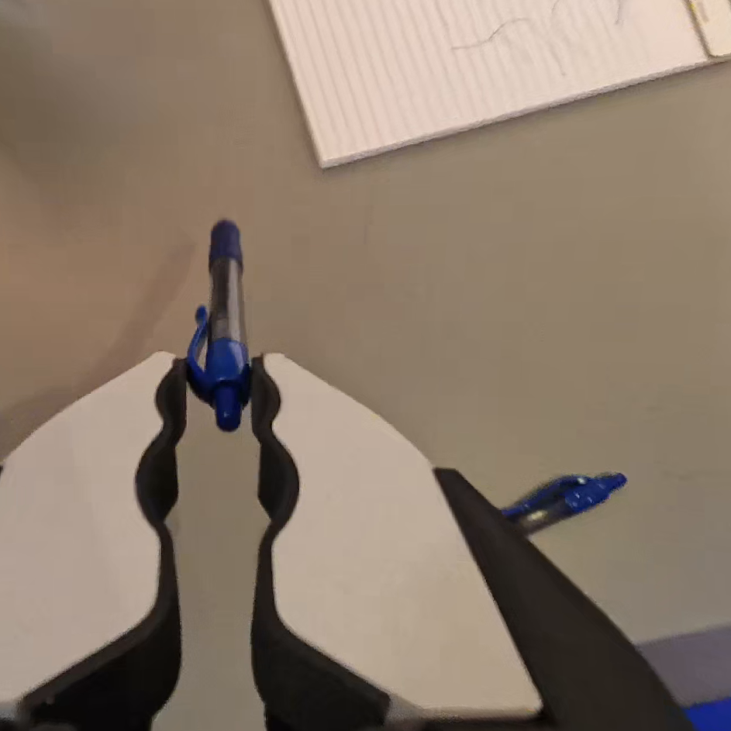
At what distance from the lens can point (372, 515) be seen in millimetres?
87

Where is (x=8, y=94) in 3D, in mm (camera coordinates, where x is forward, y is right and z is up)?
(278, -172, 130)

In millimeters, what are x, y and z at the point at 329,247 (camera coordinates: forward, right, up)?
(296, -21, 53)

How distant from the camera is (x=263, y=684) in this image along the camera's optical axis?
0.072 metres

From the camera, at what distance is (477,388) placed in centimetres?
29.7

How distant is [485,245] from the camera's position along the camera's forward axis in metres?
0.311

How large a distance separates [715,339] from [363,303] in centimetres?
15.6

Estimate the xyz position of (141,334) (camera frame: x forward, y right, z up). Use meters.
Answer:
(0.270, -0.103, 0.014)

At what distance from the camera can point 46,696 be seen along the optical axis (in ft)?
0.181

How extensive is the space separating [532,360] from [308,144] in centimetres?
14.3

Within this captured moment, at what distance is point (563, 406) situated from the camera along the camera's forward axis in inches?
11.93

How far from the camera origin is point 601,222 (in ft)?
1.063

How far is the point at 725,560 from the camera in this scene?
0.997 feet

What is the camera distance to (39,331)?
10.23 inches
